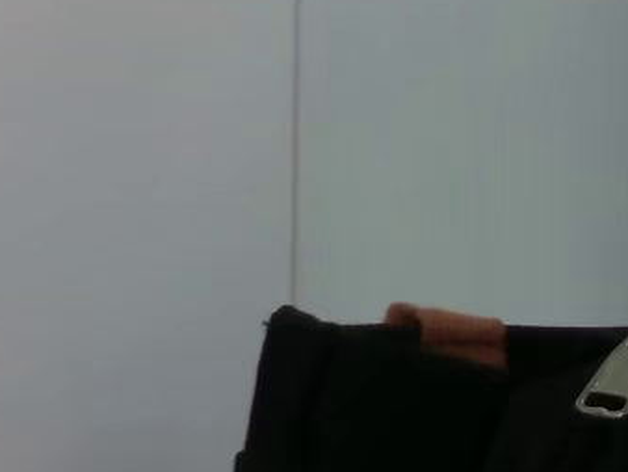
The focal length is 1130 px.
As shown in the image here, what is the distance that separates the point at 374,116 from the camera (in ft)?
2.130

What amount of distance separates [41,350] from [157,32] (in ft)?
0.519

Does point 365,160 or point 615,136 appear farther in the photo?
point 615,136

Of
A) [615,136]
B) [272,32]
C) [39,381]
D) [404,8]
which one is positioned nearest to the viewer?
[39,381]

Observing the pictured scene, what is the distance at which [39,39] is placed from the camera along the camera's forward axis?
1.529 ft

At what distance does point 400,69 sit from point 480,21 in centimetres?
9.2

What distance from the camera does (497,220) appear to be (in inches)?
29.50

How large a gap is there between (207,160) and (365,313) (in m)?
0.150

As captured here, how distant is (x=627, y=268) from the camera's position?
34.97 inches

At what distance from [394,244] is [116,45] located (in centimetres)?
23.2

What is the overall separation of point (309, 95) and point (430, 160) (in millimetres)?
116

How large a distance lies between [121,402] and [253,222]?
121 mm

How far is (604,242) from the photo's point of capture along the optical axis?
0.861 metres

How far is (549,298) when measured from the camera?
2.627ft

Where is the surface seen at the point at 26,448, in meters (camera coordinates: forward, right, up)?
(0.460, -0.118, -0.088)

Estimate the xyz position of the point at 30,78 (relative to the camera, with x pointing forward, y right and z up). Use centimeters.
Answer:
(46.3, -11.8, 6.6)

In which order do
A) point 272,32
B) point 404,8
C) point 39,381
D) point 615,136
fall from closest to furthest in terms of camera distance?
point 39,381
point 272,32
point 404,8
point 615,136

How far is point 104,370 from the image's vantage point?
0.493m

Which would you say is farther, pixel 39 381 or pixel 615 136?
pixel 615 136

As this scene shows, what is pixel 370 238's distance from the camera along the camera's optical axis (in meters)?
0.648

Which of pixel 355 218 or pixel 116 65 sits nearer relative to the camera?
pixel 116 65

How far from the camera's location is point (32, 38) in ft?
1.521

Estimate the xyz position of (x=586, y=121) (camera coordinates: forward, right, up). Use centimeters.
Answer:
(83.6, 19.3, 8.2)
